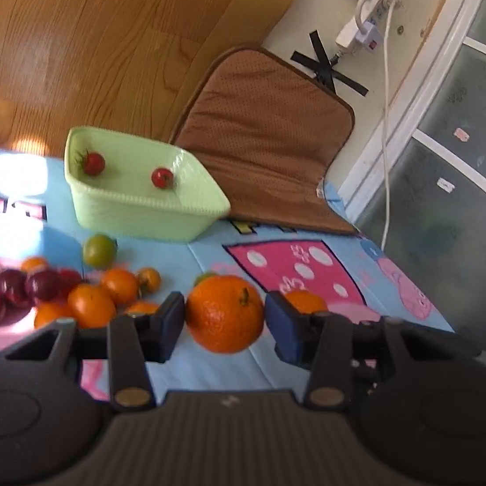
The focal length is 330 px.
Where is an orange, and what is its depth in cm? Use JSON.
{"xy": [222, 306], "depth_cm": 13.9}
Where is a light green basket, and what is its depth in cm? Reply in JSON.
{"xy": [134, 220], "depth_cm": 29.8}
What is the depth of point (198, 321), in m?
0.141
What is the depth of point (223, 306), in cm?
13.9
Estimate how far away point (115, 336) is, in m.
0.085
